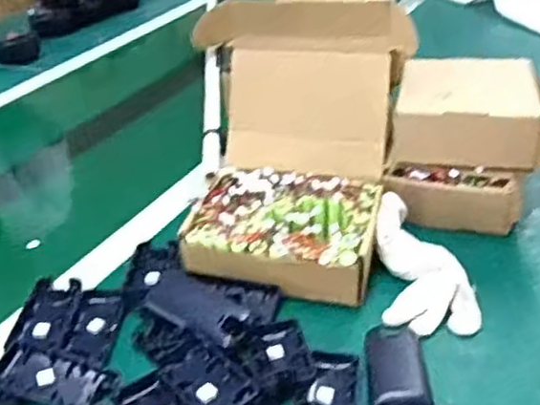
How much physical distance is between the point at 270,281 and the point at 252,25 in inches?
11.63

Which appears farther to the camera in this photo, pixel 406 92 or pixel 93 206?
pixel 93 206

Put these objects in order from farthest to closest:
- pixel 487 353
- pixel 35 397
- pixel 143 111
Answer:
pixel 143 111, pixel 487 353, pixel 35 397

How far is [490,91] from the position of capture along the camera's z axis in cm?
67.9

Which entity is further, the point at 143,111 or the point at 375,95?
the point at 143,111

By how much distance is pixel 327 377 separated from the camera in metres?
0.514

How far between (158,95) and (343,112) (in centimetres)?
52.2

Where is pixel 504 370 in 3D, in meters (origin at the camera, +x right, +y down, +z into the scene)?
(0.185, 0.133, 0.541)

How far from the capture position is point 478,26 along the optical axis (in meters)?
1.341

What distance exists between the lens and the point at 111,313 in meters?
0.588

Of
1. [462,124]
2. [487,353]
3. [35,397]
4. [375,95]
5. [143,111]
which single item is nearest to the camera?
[35,397]

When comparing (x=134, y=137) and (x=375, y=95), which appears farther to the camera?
(x=134, y=137)

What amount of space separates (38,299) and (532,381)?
0.427m

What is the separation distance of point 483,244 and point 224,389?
1.031 feet

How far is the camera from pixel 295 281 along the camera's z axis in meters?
0.580

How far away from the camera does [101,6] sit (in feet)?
5.265

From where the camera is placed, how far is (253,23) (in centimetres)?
72.3

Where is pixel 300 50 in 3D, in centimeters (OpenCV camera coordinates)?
(3.3, -16.4, 72.5)

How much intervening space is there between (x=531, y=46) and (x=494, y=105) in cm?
63.0

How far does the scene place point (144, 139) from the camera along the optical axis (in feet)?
3.901

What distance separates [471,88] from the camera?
0.689m

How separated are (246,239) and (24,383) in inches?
8.57

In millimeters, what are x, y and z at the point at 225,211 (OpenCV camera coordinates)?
(-42, 9, 627)
